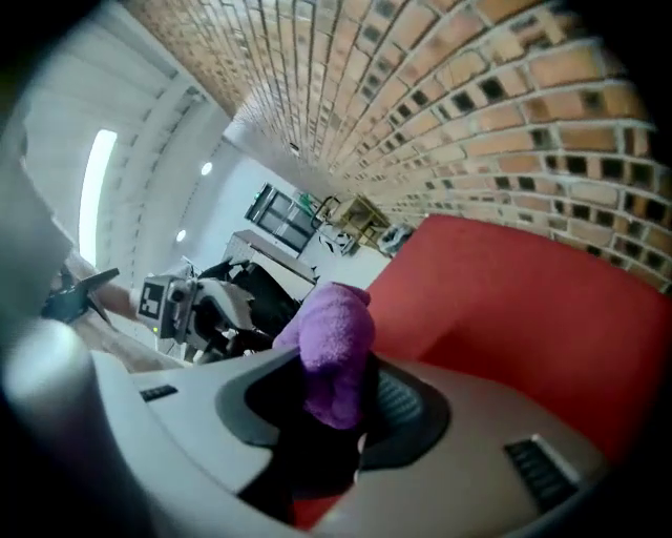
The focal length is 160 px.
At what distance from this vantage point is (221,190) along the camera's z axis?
13.987 ft

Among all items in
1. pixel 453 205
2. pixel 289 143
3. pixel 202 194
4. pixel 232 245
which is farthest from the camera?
pixel 202 194

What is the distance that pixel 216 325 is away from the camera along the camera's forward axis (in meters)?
0.191

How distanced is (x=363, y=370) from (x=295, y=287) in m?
2.699

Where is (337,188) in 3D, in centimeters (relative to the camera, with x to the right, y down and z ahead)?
(4.1, -92.8, 177.7)

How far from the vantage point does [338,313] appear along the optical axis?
9.4 centimetres

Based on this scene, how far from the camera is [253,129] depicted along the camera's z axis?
4.610ft

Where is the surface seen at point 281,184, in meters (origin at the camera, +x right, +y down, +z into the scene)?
(-1.756, -2.746, 4.821)

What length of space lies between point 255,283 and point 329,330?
768 millimetres

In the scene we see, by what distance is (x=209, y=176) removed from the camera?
13.046 feet

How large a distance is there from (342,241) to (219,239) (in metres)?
4.503

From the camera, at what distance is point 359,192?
1365 mm

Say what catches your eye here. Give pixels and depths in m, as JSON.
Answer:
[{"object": "purple cloth", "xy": [337, 342], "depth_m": 0.081}]

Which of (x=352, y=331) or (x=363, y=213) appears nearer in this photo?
(x=352, y=331)

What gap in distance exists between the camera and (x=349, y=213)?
4.619ft

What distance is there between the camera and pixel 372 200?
1308 mm

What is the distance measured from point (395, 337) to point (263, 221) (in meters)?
5.674

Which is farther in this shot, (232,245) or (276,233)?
(276,233)
